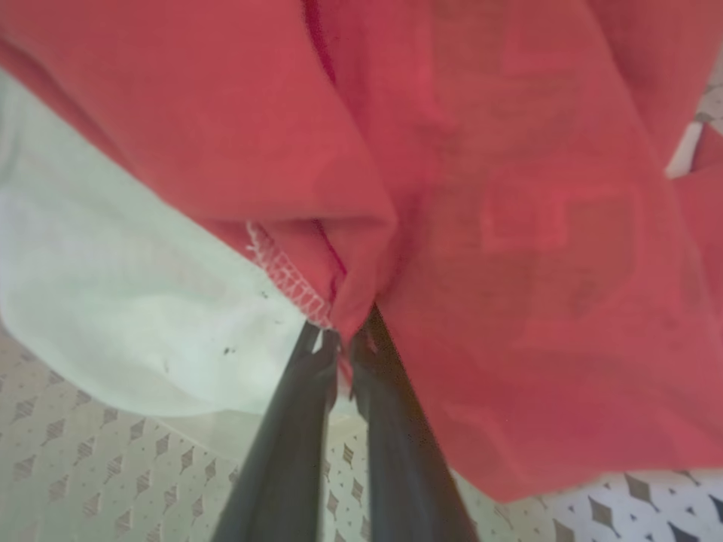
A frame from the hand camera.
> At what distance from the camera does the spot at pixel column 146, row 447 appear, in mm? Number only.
161
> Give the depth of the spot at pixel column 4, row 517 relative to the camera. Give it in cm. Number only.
11.4
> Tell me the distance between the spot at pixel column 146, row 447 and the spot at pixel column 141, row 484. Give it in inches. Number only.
0.6
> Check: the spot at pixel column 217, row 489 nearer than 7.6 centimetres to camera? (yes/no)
no
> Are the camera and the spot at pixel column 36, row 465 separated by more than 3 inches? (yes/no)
yes
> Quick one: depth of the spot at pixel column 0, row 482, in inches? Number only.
4.6
